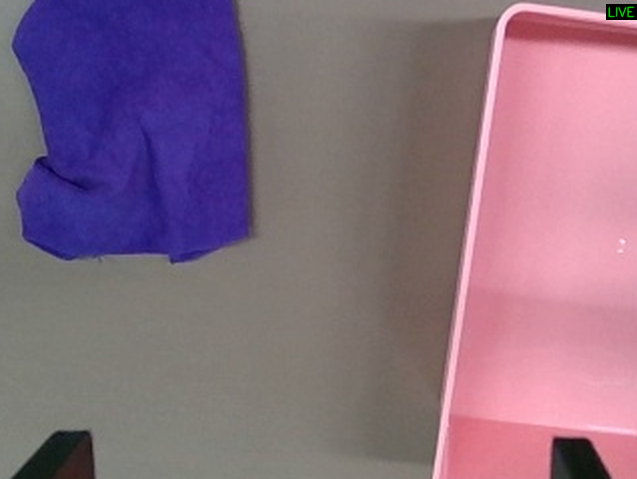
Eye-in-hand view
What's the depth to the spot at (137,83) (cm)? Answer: 53.7 centimeters
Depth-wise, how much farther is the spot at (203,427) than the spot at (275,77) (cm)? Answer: 9.4 centimeters
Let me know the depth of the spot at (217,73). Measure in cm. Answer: 53.3 centimeters
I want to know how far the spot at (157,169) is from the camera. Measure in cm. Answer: 54.8 centimeters
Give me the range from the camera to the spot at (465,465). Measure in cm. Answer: 54.9 centimeters
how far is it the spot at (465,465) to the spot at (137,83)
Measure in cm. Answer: 35.0 centimeters
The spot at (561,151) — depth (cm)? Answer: 53.0 centimeters
